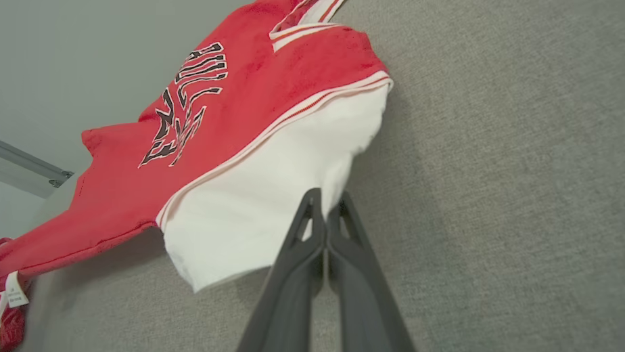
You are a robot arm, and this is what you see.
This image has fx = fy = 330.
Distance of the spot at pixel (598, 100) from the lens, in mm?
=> 148 mm
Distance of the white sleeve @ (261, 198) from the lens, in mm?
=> 167 mm
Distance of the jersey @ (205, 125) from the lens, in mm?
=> 280 mm
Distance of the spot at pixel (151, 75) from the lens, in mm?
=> 807 mm
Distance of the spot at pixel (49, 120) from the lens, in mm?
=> 908 mm
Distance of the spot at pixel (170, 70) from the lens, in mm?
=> 797 mm
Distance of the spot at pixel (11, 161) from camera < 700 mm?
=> no
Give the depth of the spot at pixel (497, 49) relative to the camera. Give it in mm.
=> 192 mm
